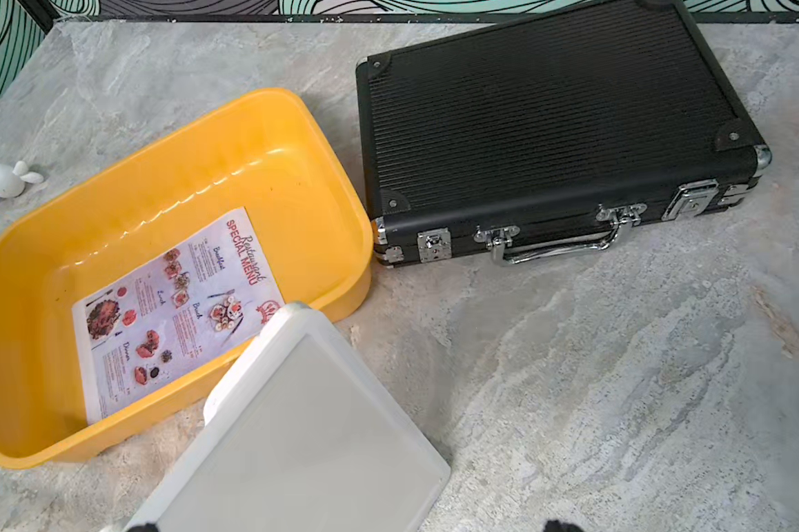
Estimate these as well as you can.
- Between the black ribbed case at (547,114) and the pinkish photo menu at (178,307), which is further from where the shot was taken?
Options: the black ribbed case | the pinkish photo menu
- the pinkish photo menu
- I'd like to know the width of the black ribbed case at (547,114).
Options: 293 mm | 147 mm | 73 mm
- 293 mm
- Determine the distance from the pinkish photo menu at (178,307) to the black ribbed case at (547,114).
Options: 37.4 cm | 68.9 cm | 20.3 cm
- 37.4 cm
